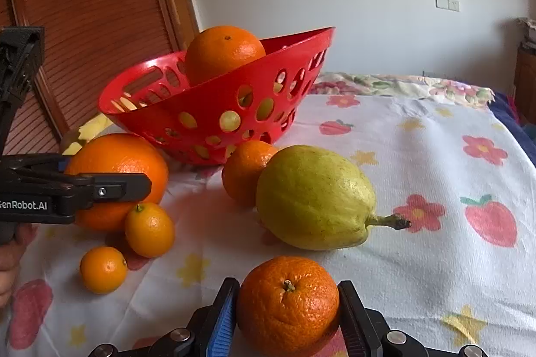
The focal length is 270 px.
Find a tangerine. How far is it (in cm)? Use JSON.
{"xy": [288, 308], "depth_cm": 9.1}
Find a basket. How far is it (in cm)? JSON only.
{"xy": [247, 82], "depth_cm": 15.1}
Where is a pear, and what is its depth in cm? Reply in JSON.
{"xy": [316, 197], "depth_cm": 12.6}
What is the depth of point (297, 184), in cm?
12.9
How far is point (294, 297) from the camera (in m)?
0.09
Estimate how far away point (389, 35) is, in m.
1.47
